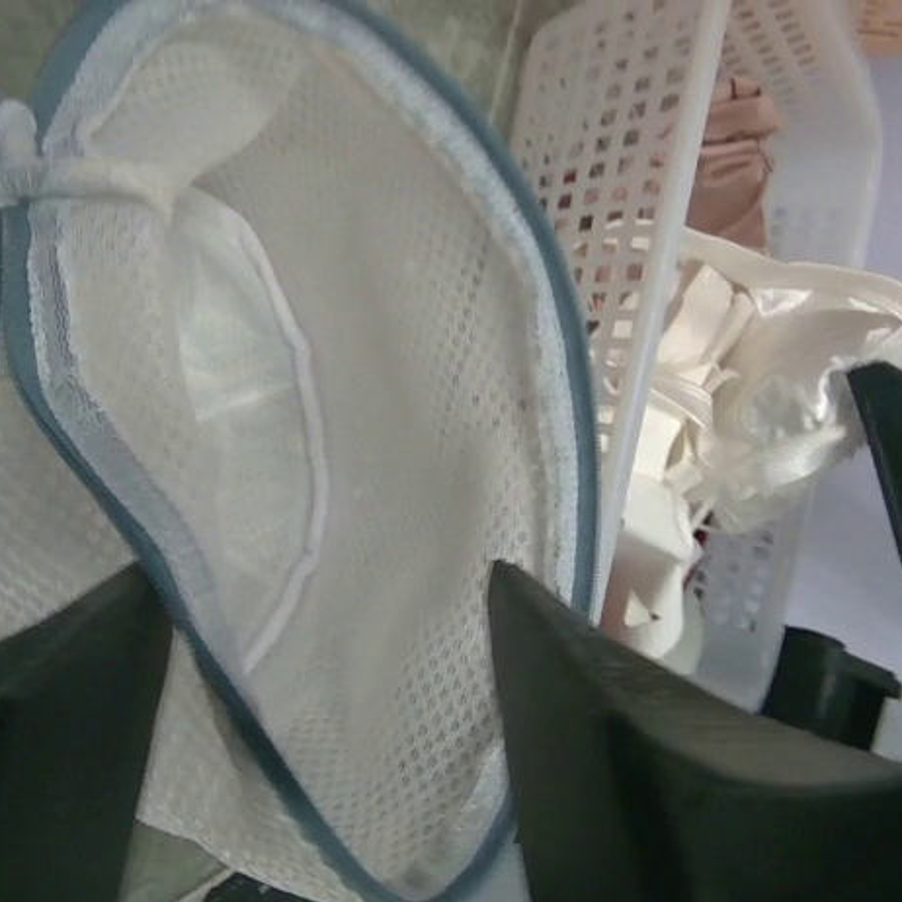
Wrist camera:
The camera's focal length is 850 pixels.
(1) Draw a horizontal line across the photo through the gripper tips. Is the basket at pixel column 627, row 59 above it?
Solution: Yes.
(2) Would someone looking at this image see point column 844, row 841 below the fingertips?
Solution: Yes.
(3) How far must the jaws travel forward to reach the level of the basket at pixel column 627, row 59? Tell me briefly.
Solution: Roughly 9.6in.
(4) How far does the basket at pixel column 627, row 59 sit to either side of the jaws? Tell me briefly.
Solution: It comes to 4.1in right.
